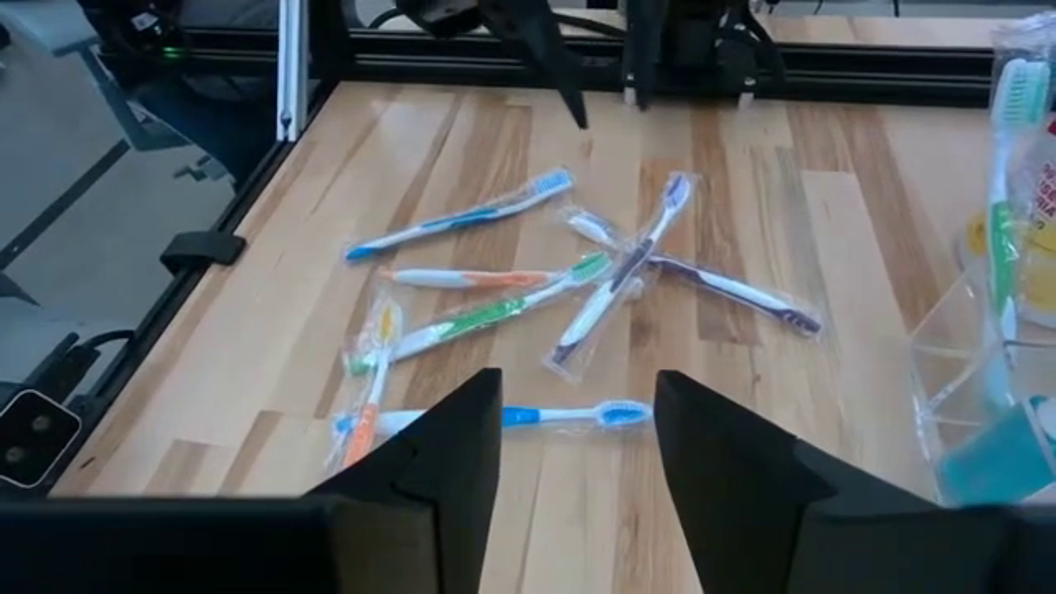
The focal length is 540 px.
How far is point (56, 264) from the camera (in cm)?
155.0
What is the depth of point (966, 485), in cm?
26.6
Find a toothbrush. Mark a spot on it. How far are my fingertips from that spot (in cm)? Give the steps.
Where the fingertips would meet: pixel (579, 389), depth ≈ 10.9 cm
Toothbrush: pixel (551, 182), depth ≈ 43.3 cm
Forward = object depth − fingertip depth = 43.3 − 10.9 = 32.4 cm
Right of the fingertips ≈ 0.9 cm
Down from the fingertips ≈ -11.2 cm
Total distance = √(forward² + right² + down²) = √(32.4² + 0.9² + (-11.2)²) = 34.3 cm
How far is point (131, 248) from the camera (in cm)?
157.5
